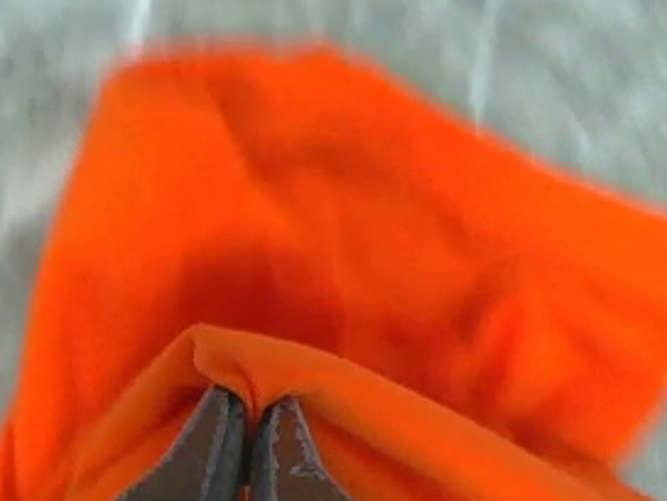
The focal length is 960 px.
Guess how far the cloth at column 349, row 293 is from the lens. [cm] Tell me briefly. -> Close to 27.9 centimeters.
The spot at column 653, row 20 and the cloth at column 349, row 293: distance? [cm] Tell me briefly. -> Approximately 14.3 centimeters.
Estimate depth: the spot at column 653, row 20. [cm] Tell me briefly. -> Somewhere near 32.6 centimeters.
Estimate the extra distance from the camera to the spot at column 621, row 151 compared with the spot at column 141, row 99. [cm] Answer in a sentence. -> The spot at column 621, row 151 is 8.1 centimeters farther back.
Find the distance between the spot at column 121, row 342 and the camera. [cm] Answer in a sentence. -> I'd say 25.1 centimeters.
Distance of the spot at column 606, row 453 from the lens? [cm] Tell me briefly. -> 34.3 centimeters or so.
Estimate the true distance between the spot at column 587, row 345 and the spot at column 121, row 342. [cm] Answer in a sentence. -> They're about 15.8 centimeters apart.
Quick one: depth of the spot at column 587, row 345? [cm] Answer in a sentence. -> The spot at column 587, row 345 sits about 32.3 centimeters away.
